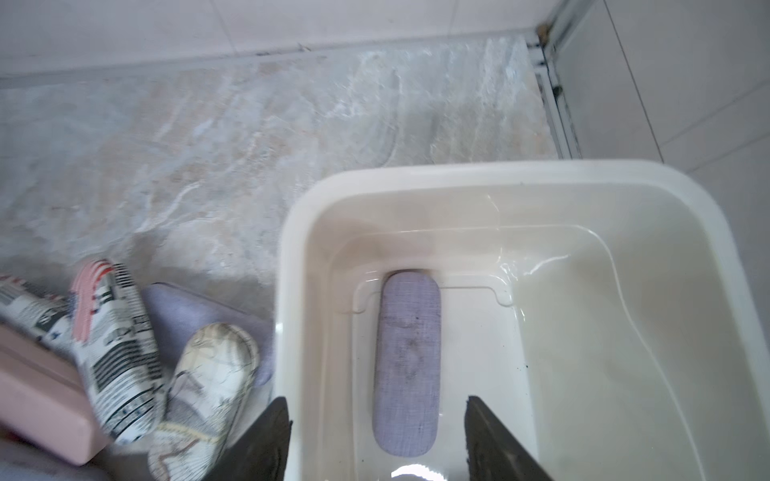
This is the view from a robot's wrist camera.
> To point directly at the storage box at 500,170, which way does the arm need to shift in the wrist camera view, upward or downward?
up
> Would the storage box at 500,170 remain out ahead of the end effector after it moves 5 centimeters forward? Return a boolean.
true
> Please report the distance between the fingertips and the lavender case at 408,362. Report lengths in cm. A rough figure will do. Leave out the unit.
17
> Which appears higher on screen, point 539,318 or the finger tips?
point 539,318
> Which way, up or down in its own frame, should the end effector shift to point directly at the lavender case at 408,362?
down
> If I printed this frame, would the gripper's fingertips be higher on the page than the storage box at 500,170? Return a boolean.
false
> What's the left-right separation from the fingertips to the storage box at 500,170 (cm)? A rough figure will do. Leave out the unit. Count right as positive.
+7
